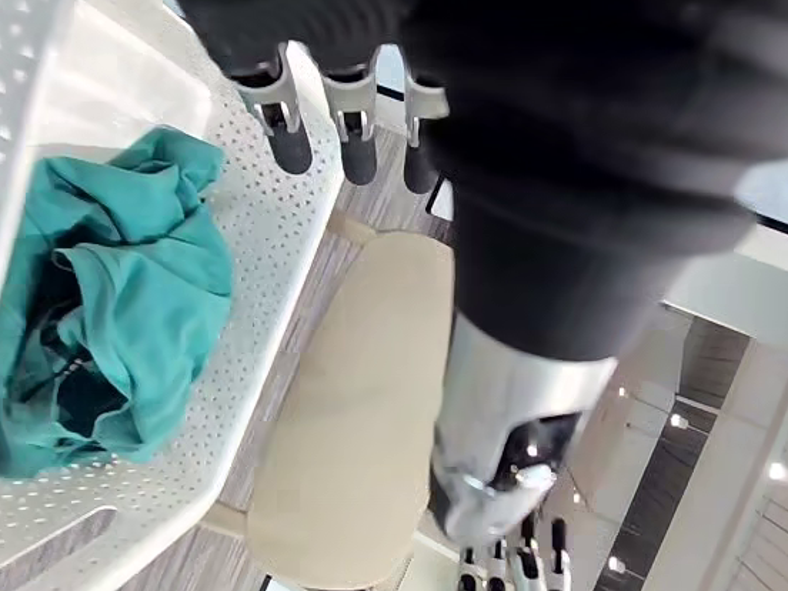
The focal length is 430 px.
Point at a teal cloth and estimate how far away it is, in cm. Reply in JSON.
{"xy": [113, 311], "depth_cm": 24.5}
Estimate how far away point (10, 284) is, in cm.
24.2
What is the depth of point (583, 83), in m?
0.043
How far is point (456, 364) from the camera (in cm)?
7.6
